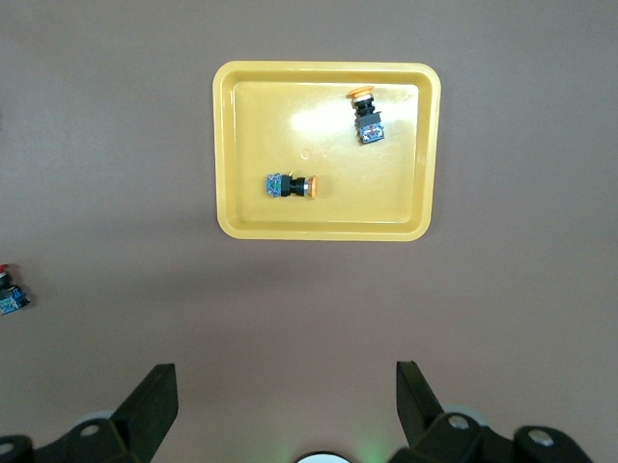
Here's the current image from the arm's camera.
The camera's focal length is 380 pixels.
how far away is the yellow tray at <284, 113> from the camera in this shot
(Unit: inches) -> Maybe 23 inches.
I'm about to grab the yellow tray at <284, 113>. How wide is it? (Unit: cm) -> The yellow tray at <284, 113>: about 33 centimeters.
